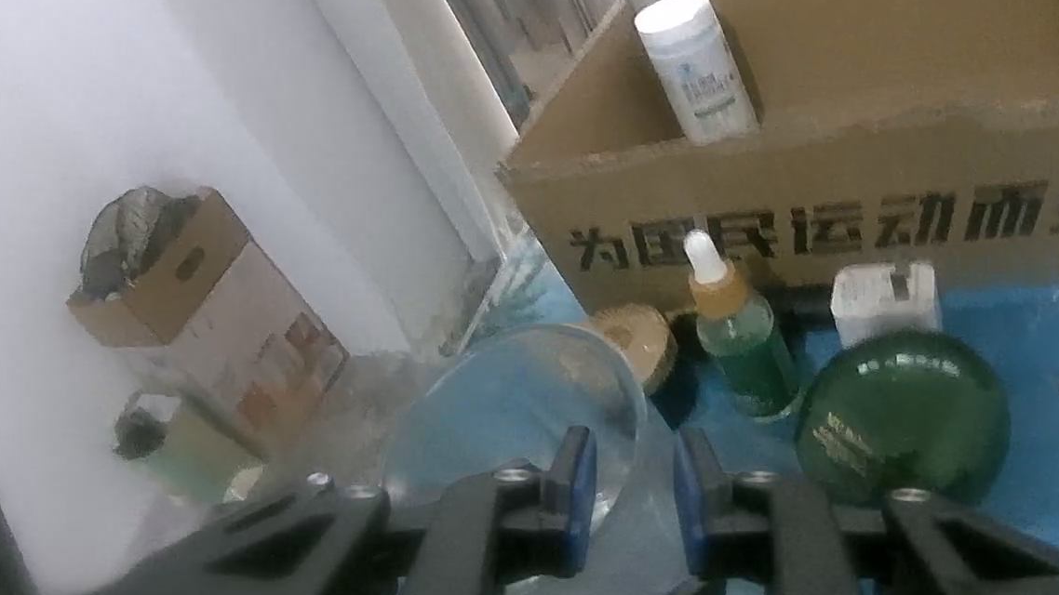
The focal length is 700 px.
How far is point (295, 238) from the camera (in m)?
1.232
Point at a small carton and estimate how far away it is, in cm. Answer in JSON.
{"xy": [200, 290], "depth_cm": 116.0}
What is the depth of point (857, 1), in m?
0.443
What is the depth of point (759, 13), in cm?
47.5
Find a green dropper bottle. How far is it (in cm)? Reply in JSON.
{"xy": [741, 337], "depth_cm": 29.0}
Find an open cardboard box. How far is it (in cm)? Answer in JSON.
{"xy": [852, 216], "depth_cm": 30.2}
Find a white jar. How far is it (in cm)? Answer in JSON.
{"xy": [699, 67], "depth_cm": 45.4}
